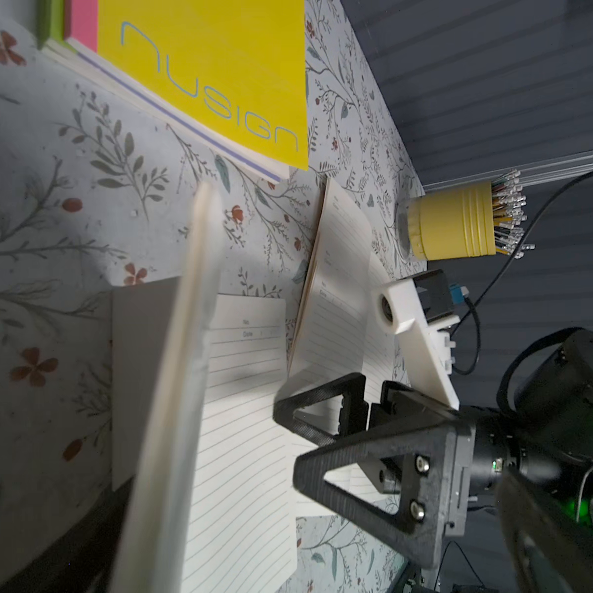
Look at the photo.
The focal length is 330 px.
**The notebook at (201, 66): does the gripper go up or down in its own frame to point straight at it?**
up

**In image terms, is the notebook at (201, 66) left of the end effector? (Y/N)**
Y

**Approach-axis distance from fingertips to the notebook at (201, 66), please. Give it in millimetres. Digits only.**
153

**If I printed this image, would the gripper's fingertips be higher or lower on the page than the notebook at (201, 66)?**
lower

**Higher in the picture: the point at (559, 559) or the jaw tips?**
the jaw tips

